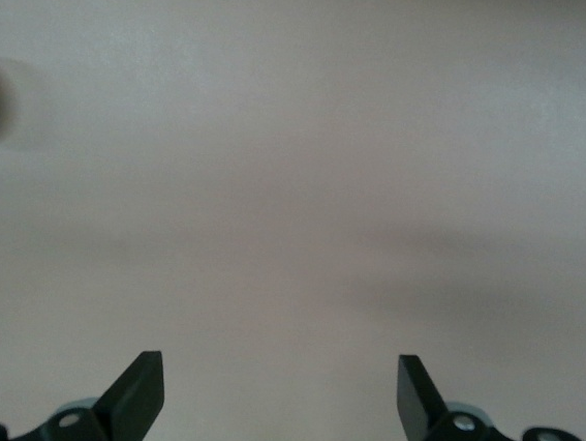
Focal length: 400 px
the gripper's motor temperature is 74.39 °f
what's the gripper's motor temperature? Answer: 74.39 °f
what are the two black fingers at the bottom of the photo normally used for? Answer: they're used for gripping and picking up objects.
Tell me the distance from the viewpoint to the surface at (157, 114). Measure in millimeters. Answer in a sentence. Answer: Its depth is about 550 mm.
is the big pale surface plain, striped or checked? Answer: plain, just faint shadows
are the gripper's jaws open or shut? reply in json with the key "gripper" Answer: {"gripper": "open"}
